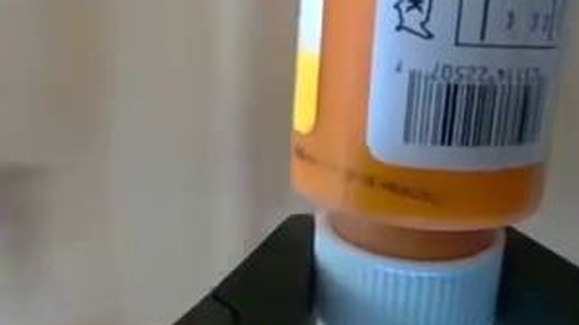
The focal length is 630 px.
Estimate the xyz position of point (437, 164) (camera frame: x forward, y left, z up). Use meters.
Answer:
(0.072, -0.017, 0.000)

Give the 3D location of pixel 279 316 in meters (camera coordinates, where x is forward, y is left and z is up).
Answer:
(0.072, 0.001, -0.017)

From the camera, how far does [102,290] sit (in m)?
0.147

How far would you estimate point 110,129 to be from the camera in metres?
0.135

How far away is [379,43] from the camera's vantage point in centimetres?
7.1

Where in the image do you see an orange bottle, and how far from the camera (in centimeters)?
[441, 2], 6.7 centimeters

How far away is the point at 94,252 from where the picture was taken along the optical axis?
145 millimetres

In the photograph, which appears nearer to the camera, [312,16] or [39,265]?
[312,16]

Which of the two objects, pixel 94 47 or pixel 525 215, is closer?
pixel 525 215

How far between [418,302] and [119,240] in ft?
0.271

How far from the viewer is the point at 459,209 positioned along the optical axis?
0.073 meters

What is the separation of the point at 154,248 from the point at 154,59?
0.041m

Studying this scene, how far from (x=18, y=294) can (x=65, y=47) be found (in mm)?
60

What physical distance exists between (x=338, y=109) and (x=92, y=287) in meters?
0.094

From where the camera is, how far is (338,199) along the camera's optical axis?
0.078 m

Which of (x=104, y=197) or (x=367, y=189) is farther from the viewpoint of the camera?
(x=104, y=197)

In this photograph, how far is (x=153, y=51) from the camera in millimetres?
128

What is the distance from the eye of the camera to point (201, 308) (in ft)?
0.242
